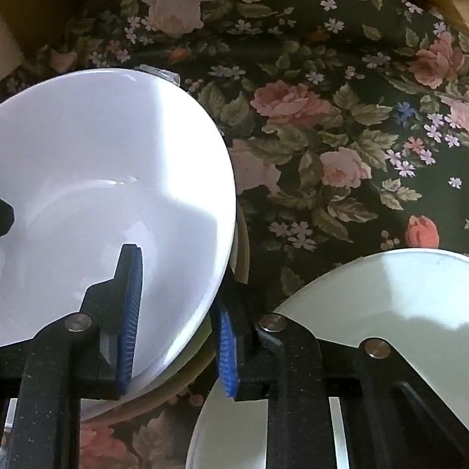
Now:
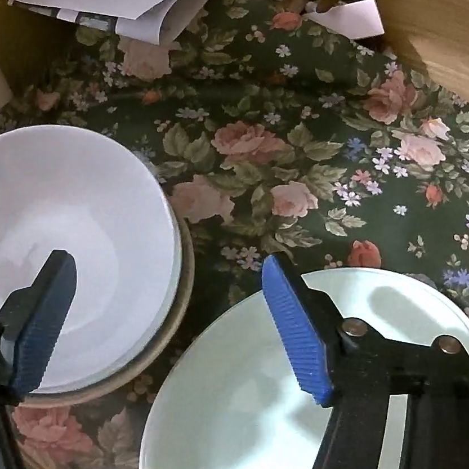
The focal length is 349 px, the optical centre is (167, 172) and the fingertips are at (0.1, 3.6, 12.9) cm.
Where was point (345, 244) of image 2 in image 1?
[402, 219]
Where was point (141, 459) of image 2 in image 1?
out of view
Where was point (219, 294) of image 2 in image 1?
[267, 279]
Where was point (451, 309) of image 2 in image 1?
out of view
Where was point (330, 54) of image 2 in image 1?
[378, 10]
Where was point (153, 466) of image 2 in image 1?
out of view
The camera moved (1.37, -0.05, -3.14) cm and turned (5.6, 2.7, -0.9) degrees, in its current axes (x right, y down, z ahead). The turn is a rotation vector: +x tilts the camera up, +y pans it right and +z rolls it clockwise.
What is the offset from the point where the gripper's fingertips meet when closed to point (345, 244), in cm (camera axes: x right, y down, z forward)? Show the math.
Same point in image 1: (402, 219)
Lens distortion: too large to triangulate
Depth by eye ≈ 21.4 cm
Right of the camera ≈ 12.3 cm
Down from the camera ≈ 4.9 cm
From the fingertips = (right, down, depth) - fingertips = (12.3, 4.9, 21.4) - (0.1, 3.6, 12.9) = (12.2, 1.3, 8.5) cm
Would the fingertips close on that exact spot? no
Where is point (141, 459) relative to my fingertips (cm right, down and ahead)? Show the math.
Same point in image 1: out of view, so can't triangulate
Depth by eye ≈ 12.2 cm
Right of the camera ≈ -1.2 cm
Down from the camera ≈ 13.4 cm
From the fingertips = (right, down, depth) - fingertips = (-1.2, 13.4, 12.2) - (0.1, 3.6, 12.9) = (-1.3, 9.8, -0.7) cm
Would the fingertips close on that exact spot? no
